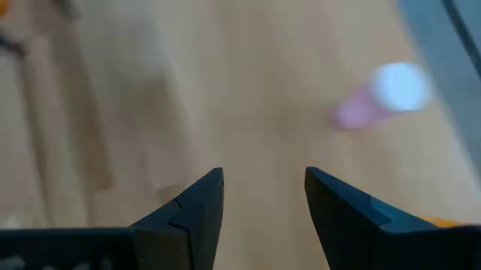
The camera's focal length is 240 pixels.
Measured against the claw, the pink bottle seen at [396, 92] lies right.
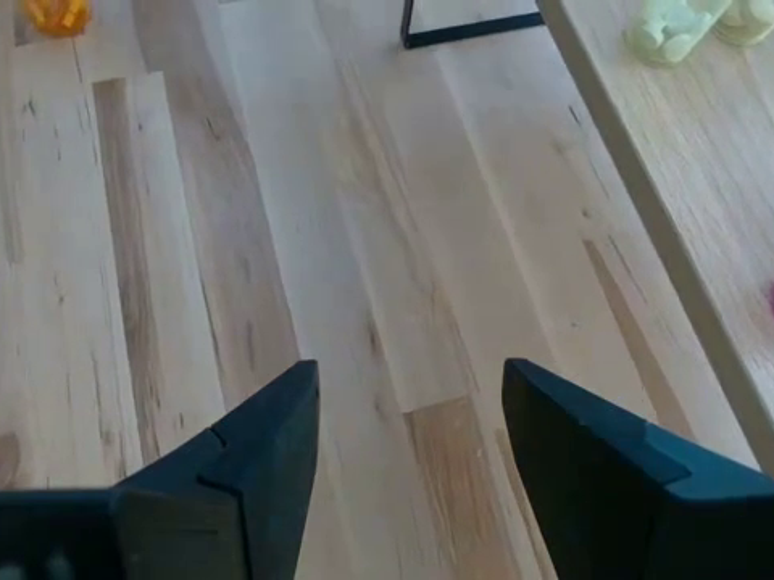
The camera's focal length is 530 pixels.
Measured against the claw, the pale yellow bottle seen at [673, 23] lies right.
